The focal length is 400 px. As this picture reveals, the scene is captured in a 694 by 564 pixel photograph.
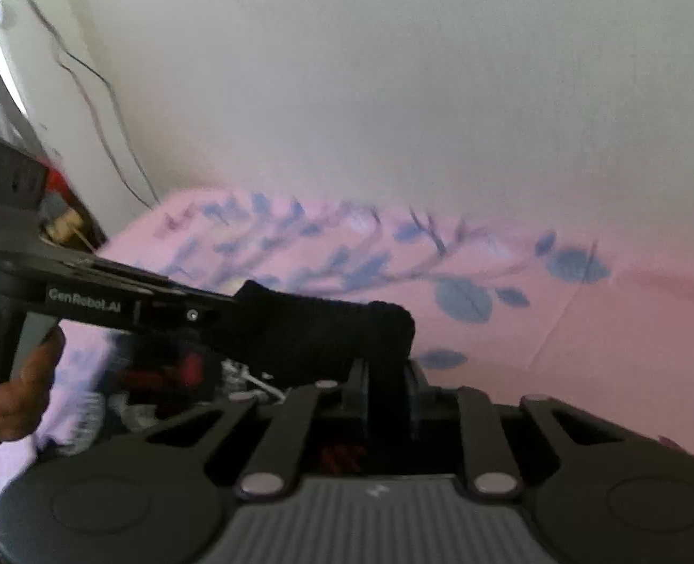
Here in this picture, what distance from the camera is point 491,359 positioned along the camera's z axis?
7.95 inches

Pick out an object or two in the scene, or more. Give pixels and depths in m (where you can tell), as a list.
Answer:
- plain pale wall (422,78): 0.208 m
- black sock (315,331)

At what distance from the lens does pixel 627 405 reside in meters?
0.15

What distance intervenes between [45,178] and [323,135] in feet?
2.30

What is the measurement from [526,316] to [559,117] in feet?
0.38

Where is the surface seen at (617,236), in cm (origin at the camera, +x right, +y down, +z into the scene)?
(15.5, -2.6, 18.9)

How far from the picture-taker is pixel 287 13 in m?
0.23

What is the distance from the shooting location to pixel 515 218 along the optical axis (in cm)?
23.7

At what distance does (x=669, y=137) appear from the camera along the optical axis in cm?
13.1

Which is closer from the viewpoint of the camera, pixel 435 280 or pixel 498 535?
pixel 498 535

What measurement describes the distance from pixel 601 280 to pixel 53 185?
89.7cm

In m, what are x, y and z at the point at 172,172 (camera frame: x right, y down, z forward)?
(-0.272, -0.167, 0.556)

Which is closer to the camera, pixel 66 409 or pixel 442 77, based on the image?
pixel 442 77

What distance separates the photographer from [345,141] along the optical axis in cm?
29.2

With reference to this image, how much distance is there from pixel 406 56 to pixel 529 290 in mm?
160

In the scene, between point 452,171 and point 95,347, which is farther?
point 95,347

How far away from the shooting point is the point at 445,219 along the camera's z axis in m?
0.28

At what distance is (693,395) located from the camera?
13.2 cm
